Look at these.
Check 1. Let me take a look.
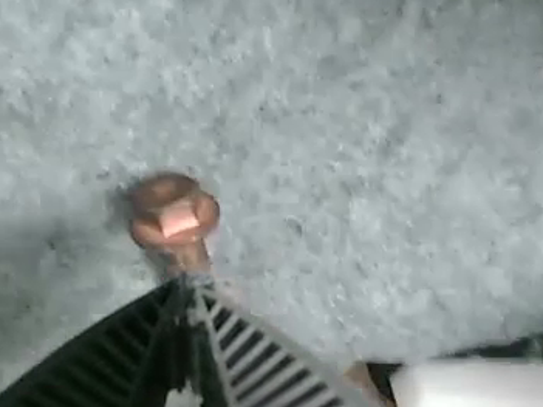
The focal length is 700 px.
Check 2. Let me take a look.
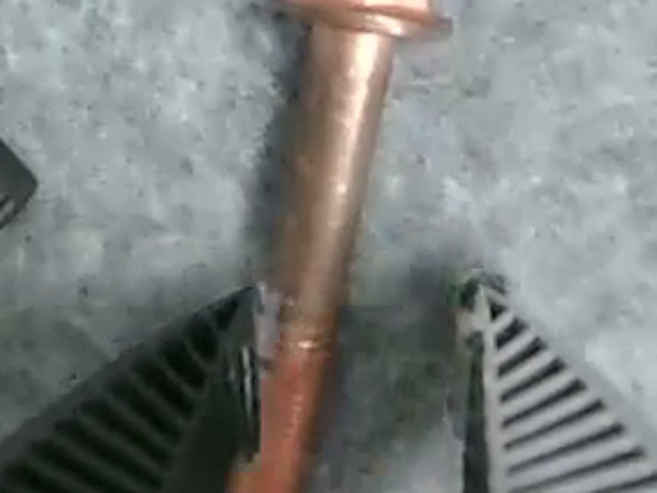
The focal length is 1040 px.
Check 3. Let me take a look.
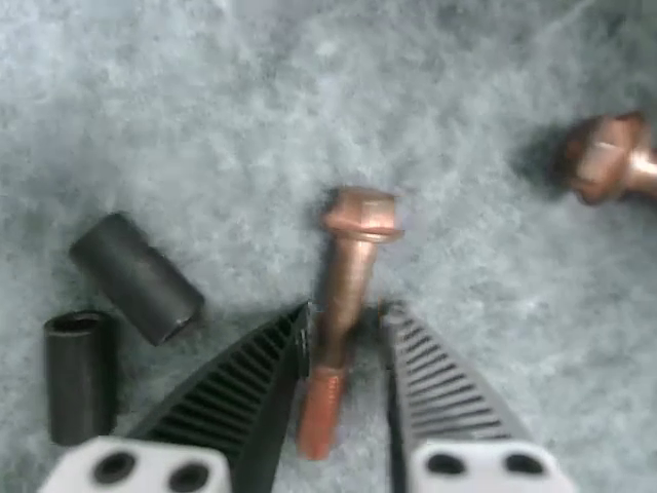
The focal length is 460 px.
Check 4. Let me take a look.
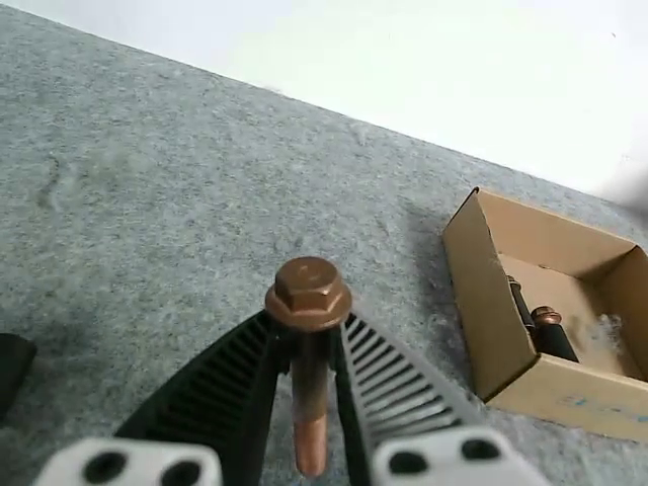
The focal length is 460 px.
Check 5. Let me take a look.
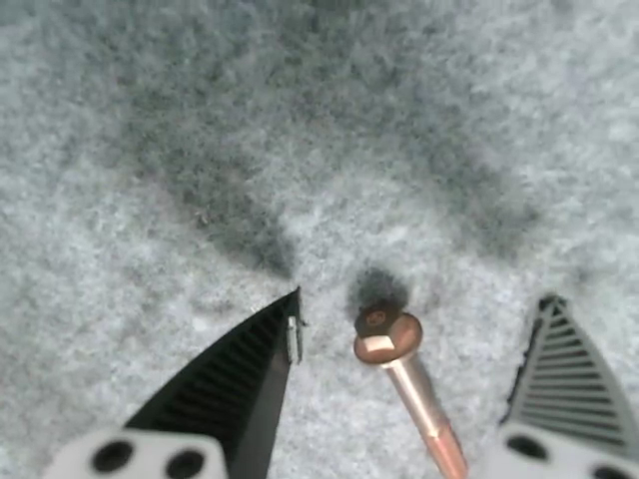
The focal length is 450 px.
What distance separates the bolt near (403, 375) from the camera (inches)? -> About 5.4in.
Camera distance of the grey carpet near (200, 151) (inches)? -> About 4.7in.
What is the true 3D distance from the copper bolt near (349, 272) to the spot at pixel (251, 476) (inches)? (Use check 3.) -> About 2.1in.
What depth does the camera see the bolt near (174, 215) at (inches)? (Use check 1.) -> About 6.1in.
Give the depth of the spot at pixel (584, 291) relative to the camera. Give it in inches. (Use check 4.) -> About 14.9in.
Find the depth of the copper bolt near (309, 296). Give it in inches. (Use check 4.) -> About 4.0in.
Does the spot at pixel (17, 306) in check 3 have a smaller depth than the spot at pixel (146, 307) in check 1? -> No.
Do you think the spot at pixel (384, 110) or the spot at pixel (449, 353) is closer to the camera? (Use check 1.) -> The spot at pixel (384, 110).
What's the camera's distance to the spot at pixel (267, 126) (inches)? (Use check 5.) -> About 4.6in.
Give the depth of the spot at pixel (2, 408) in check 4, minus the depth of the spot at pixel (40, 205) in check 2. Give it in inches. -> 0.9in.
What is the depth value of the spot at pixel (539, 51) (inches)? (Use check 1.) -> About 5.9in.
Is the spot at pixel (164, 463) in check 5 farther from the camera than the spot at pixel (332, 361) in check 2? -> No.
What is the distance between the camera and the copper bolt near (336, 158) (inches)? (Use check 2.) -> About 4.9in.
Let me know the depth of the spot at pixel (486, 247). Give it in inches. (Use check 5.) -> About 5.1in.
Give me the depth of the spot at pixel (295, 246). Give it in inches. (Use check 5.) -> About 5.1in.
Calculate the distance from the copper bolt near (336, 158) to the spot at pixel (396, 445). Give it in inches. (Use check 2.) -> About 1.6in.
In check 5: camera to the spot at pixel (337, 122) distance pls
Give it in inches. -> About 4.6in.
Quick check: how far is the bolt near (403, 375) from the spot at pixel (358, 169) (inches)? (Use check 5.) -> About 2.5in.
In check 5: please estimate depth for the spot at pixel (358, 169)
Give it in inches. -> About 4.7in.
